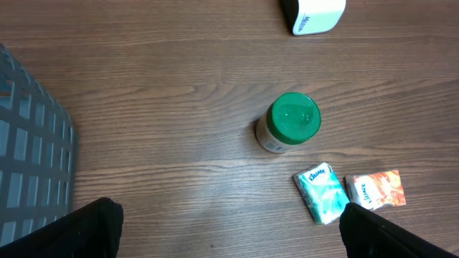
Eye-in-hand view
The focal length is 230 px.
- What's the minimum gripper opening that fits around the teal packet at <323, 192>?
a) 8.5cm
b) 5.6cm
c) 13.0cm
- b) 5.6cm
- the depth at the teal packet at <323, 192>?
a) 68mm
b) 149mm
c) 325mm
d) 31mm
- c) 325mm
